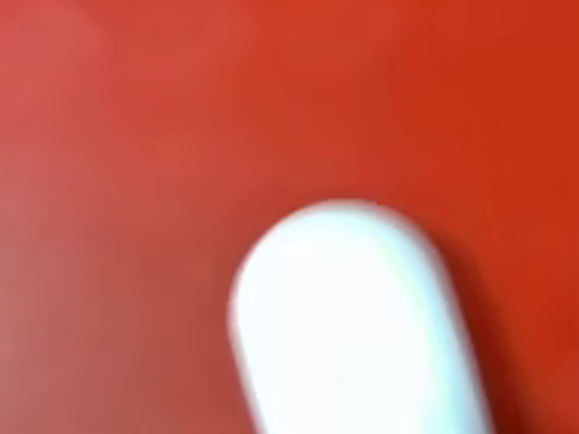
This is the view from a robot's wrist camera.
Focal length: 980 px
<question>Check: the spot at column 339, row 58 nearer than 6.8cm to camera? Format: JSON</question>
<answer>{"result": false}</answer>
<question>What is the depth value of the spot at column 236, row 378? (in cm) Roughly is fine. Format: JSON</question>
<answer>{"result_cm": 11}</answer>
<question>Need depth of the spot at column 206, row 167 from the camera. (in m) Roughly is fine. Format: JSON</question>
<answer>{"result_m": 0.11}</answer>
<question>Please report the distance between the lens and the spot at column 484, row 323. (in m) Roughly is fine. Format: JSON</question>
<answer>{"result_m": 0.10}</answer>
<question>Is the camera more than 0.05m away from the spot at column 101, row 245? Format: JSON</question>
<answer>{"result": true}</answer>
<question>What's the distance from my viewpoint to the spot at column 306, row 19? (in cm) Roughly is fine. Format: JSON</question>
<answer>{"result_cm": 12}</answer>
